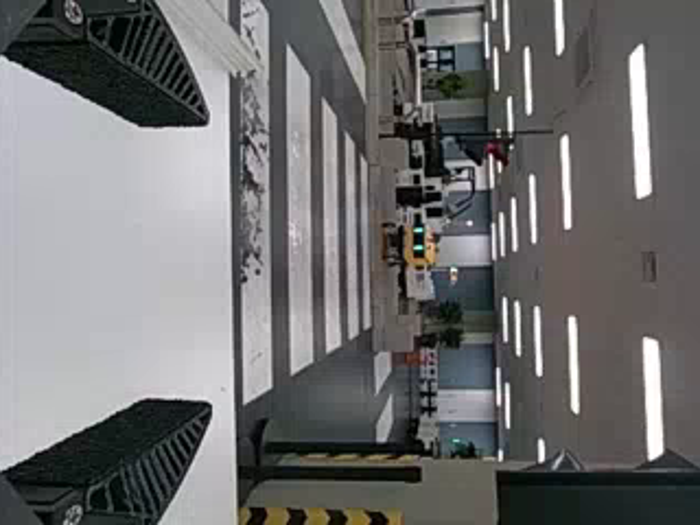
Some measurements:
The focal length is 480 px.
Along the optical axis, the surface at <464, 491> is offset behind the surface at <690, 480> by 1.1 m.
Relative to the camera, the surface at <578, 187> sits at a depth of 5.6 m.
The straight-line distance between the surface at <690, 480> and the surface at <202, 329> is 1.5 m.
